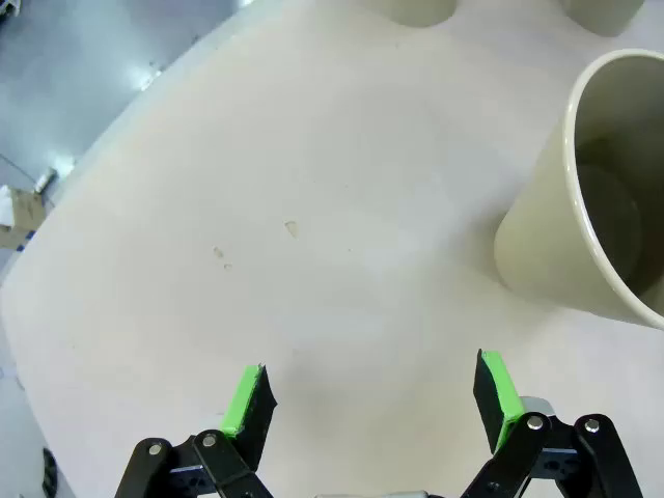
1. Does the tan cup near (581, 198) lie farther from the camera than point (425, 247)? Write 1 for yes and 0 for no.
0
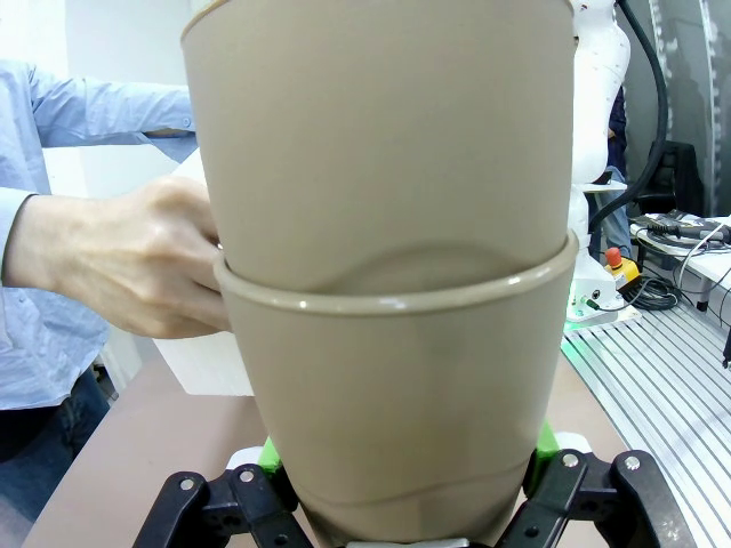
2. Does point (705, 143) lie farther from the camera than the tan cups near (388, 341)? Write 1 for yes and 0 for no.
1
